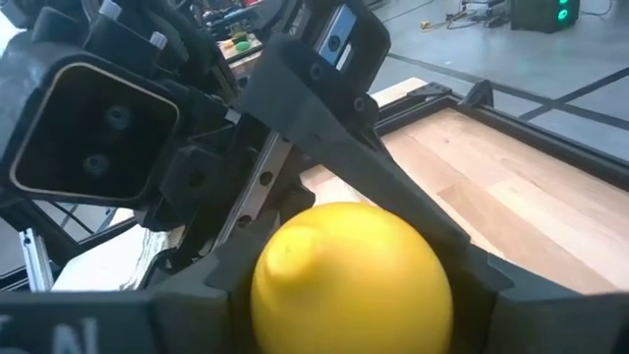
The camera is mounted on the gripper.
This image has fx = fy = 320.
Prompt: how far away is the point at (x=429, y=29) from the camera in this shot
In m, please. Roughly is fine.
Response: around 3.76 m

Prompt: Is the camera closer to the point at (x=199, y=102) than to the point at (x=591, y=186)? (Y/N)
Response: Y

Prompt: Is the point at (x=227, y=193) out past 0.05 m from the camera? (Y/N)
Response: Y

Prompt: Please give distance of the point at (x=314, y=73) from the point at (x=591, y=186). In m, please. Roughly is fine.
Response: around 0.37 m

